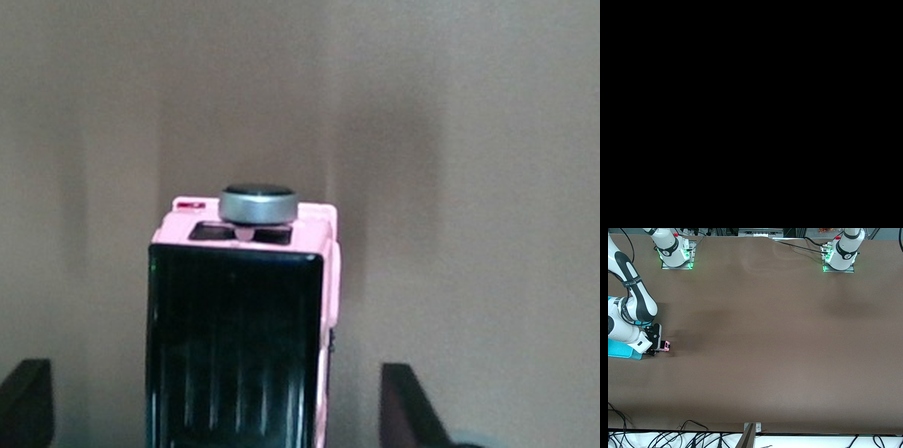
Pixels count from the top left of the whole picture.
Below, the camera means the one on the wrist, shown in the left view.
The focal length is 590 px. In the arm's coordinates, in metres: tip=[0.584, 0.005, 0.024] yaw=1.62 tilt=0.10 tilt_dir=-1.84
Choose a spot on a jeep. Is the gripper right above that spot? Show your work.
Jeep: pixel (218, 405)
Where the gripper would land: (221, 377)
Gap right in the image: about 0.003 m
Gap up in the image: about 0.007 m (as if seen from straight overhead; perspective puts the point's pixel below the landing spot)
Image right, in the arm's axes = (cos(yaw), sin(yaw)) = (cos(1.62), sin(1.62)) = (-0.049, 0.999)
Image up, in the arm's axes = (-sin(yaw), cos(yaw)) = (-0.999, -0.049)
Move = gap right * image right + gap up * image up = 0.003 * (-0.049, 0.999) + 0.007 * (-0.999, -0.049) = (-0.007, 0.003) m
New position = tip + move = (0.584, 0.005) + (-0.007, 0.003) = (0.577, 0.008) m
Distance to move = sqrt((-0.007)^2 + 0.003^2) = 0.008 m
Lined up (within 0.02 m)? 0.008 < 0.02, so yes
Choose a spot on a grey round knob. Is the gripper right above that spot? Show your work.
Grey round knob: pixel (259, 201)
Where the gripper would land: (221, 377)
Gap right in the image: about 0.013 m
Gap up in the image: about 0.052 m
Image right, in the arm's axes = (cos(yaw), sin(yaw)) = (cos(1.62), sin(1.62)) = (-0.049, 0.999)
Image up, in the arm's axes = (-sin(yaw), cos(yaw)) = (-0.999, -0.049)
Move = gap right * image right + gap up * image up = 0.013 * (-0.049, 0.999) + 0.052 * (-0.999, -0.049) = (-0.053, 0.010) m
New position = tip + move = (0.584, 0.005) + (-0.053, 0.010) = (0.531, 0.015) m
Distance to move = sqrt((-0.053)^2 + 0.010^2) = 0.054 m
Lined up (within 0.02 m)? 0.054 >= 0.02, so no
